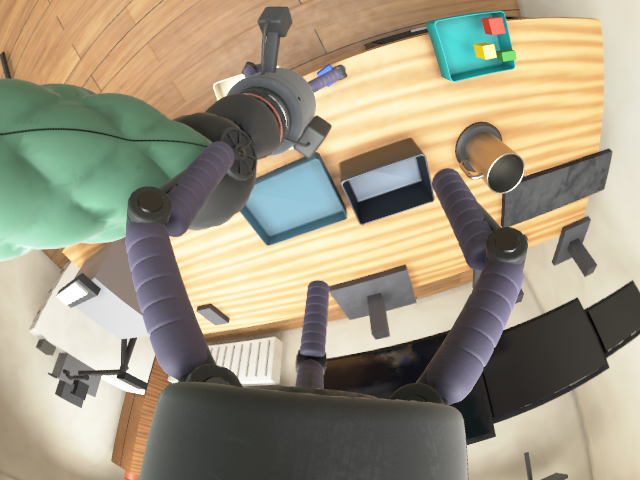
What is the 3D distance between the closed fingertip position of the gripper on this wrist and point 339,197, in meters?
0.57

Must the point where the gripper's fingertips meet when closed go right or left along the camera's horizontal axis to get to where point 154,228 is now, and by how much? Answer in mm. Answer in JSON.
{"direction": "left", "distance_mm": 49}

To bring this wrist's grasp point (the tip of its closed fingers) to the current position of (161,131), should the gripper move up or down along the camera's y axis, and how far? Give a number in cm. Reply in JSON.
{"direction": "up", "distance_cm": 3.5}

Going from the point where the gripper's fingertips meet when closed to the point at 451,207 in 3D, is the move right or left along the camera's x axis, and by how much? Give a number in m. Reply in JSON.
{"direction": "right", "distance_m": 0.045}

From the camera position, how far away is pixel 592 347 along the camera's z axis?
0.48 m

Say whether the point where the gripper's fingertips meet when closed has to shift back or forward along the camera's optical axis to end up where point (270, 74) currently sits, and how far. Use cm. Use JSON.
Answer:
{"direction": "forward", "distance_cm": 7.5}

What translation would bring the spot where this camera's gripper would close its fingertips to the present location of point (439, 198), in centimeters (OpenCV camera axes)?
(4.5, -0.4, -2.9)

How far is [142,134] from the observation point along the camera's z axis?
8.9 cm

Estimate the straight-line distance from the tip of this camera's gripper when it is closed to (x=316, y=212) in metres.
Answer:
0.63

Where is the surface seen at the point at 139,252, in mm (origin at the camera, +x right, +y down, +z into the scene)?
(-47, 3, 58)

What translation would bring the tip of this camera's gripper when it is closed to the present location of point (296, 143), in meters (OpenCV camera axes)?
(-0.026, -0.076, 0.104)

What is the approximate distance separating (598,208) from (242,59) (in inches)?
75.59

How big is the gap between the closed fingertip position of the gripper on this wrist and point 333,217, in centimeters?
62.3

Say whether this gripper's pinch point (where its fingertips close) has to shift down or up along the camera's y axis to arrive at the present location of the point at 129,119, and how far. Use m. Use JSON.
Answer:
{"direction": "up", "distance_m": 0.037}

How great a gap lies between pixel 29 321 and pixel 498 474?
460.6 centimetres

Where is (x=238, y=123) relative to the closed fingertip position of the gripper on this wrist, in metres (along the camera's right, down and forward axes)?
(-0.056, -0.062, 0.025)

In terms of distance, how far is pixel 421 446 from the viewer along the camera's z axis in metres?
0.03

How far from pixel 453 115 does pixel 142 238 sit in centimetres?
68.5

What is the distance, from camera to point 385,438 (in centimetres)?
3.1

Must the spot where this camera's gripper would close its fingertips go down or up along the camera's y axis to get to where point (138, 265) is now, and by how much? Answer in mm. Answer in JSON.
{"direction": "down", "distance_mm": 19}
